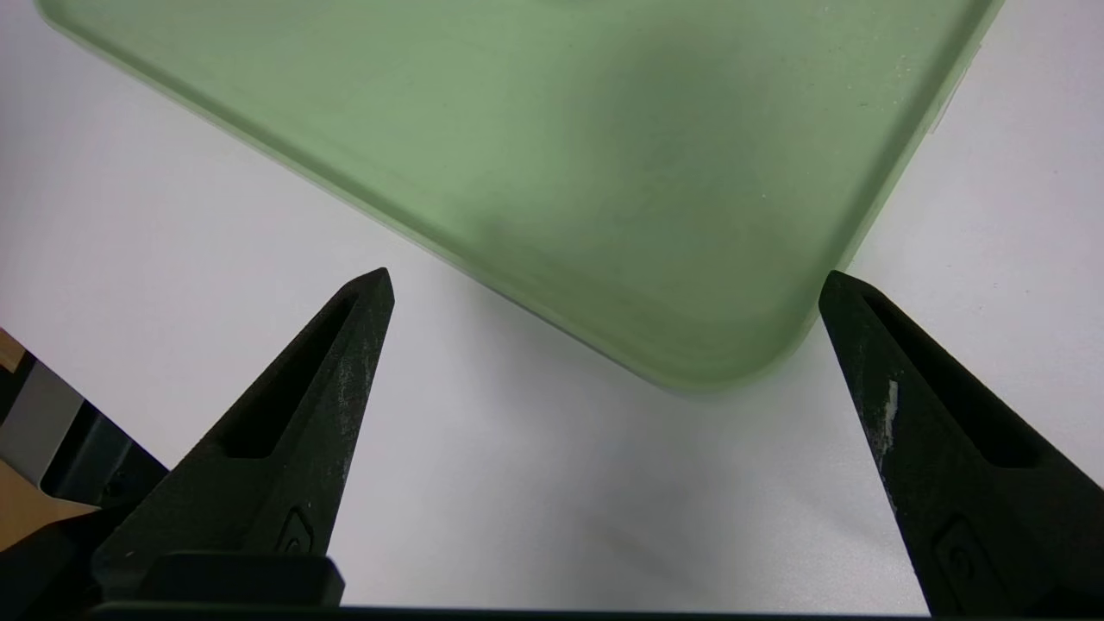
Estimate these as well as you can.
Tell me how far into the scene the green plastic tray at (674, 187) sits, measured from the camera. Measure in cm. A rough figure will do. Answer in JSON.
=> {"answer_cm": 19}
